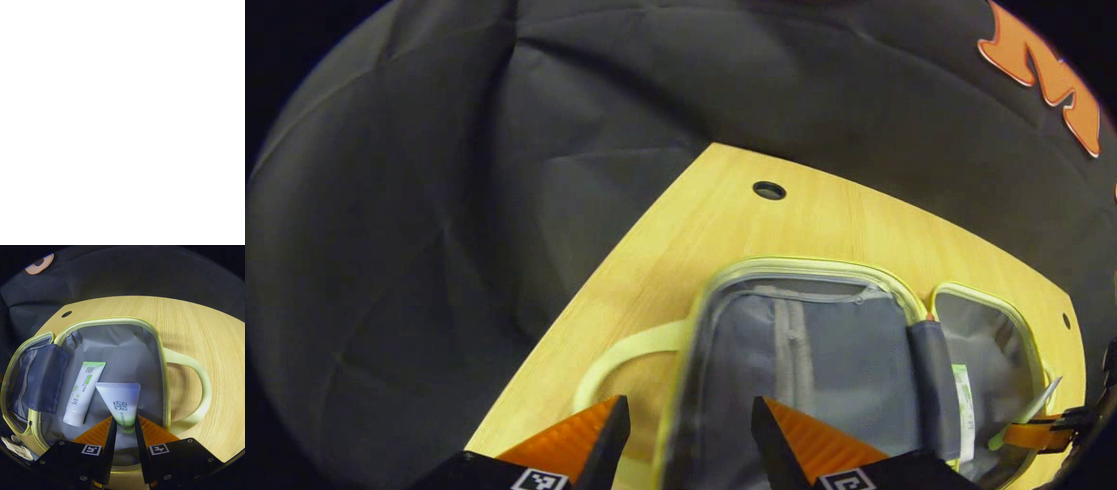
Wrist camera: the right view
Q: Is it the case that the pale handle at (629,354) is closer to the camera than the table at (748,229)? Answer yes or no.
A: Yes.
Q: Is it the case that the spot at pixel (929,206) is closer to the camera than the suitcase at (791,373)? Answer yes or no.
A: No.
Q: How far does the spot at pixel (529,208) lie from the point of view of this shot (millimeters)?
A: 663 millimeters.
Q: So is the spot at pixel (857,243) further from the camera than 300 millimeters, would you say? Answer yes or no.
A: Yes.
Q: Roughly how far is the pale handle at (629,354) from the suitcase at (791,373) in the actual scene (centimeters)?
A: 12.9 centimeters.
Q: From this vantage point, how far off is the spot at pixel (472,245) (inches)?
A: 23.2 inches.
